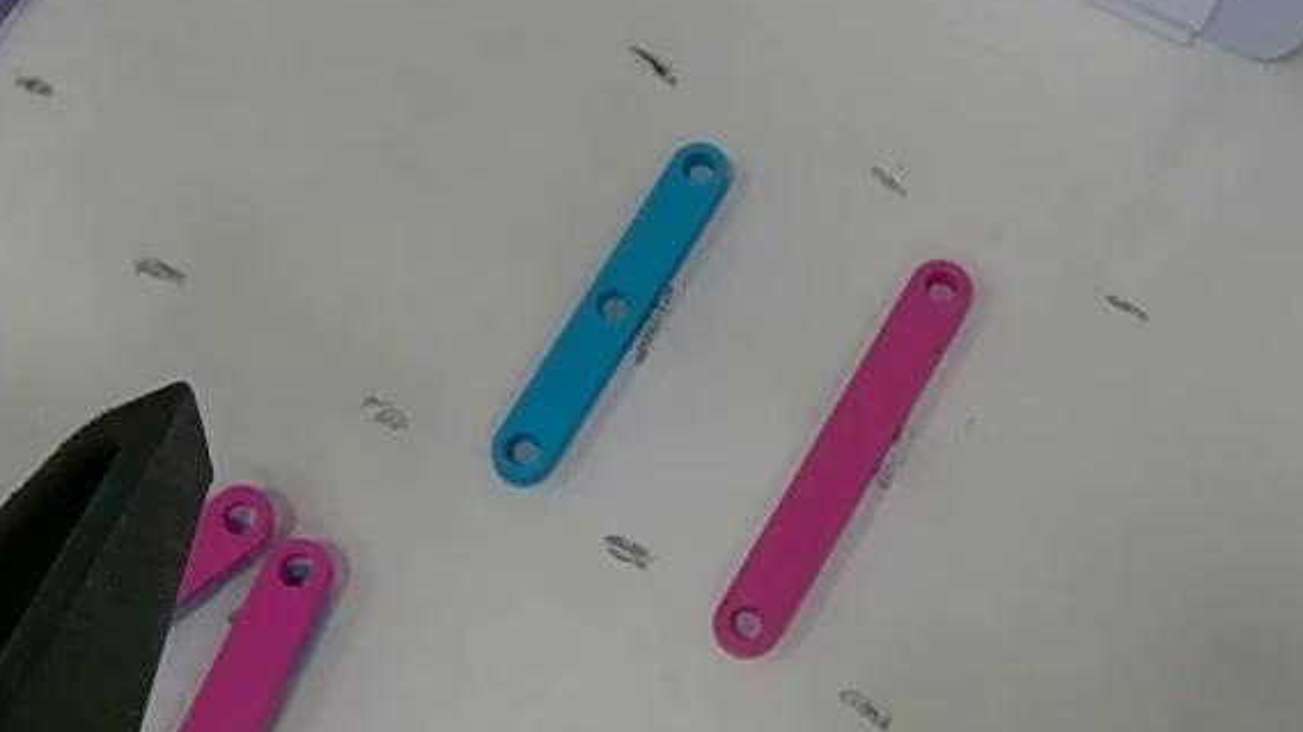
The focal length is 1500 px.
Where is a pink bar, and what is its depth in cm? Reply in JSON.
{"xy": [822, 499], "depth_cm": 40.7}
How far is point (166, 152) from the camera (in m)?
0.468
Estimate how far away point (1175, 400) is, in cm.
41.6
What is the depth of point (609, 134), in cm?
45.8
